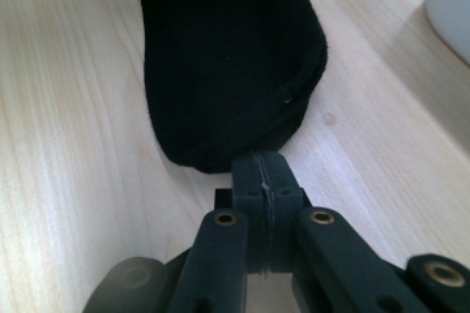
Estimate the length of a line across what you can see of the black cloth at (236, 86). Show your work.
True span: about 7.9 cm
Edges: (145, 86), (313, 86)
Apparent span = 313 - 145 = 168 px
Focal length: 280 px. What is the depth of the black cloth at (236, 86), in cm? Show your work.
Distance from the camera = focal length * true span / apparent span = 280 * 7.9 / 168 = 13.2 cm
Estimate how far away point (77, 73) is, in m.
0.146
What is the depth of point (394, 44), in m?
0.132
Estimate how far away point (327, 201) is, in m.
0.111
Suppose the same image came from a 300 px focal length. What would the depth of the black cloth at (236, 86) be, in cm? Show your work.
Distance from the camera = focal length * true span / apparent span = 300 * 7.9 / 168 = 14.1 cm
